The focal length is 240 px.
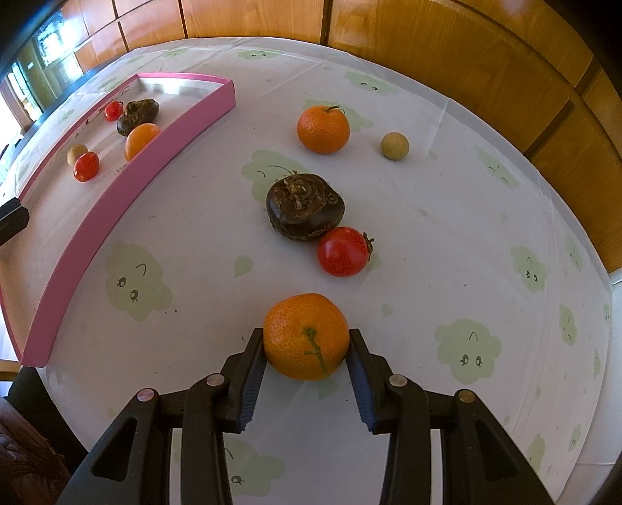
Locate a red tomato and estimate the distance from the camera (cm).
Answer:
[342, 251], 12.4 cm

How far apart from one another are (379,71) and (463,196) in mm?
221

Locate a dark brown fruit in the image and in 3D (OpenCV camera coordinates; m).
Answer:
(305, 208), at (-0.001, -0.034, 0.127)

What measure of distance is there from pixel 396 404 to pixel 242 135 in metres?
0.206

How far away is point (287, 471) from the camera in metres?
0.099

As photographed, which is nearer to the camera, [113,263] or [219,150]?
[113,263]

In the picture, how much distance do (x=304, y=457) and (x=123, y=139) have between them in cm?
30.8

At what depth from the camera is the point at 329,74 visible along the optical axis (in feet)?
0.707

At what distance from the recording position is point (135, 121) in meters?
0.144

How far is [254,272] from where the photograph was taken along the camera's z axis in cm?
13.6

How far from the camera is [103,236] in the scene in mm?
127

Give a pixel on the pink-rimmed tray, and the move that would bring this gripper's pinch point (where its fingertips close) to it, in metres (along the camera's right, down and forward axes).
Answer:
(128, 202), offset (-0.135, -0.088, 0.007)

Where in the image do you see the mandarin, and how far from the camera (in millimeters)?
(306, 336), 95 millimeters

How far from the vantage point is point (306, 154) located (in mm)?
167

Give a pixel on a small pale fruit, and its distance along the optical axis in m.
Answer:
[395, 145], 0.161 m

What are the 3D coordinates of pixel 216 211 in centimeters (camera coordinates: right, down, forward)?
(-6.0, -3.9, 14.6)

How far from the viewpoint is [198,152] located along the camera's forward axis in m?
0.162

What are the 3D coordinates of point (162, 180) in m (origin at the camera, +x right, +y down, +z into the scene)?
(-0.113, -0.071, 0.151)

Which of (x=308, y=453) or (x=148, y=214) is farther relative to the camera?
(x=148, y=214)

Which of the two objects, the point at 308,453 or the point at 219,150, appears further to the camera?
the point at 219,150

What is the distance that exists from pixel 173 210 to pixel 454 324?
0.206m

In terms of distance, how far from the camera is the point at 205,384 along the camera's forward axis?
71 millimetres
